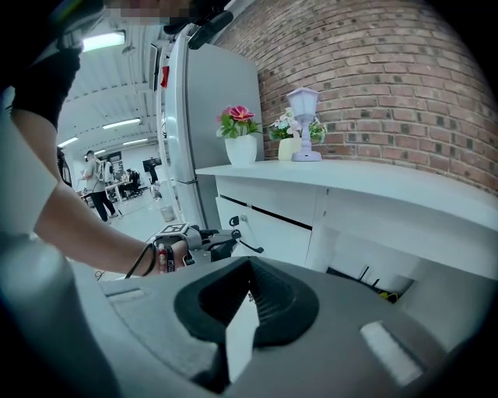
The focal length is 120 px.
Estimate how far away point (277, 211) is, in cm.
21.0
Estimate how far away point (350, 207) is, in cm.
11.8
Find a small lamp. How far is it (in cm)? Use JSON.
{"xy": [303, 99], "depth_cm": 20.1}
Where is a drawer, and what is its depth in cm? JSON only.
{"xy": [284, 241], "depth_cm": 20.9}
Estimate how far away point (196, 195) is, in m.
0.54
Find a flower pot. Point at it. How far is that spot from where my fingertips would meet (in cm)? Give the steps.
Where the fingertips would meet: pixel (241, 254), depth ≈ 10.7 cm
Flower pot: pixel (241, 148), depth ≈ 26.8 cm
Forward = object depth − fingertip depth = 26.8 − 10.7 = 16.1 cm
Right of the fingertips ≈ -1.1 cm
Down from the fingertips ≈ -17.3 cm
Straight-line distance = √(forward² + right² + down²) = √(16.1² + (-1.1)² + (-17.3)²) = 23.7 cm
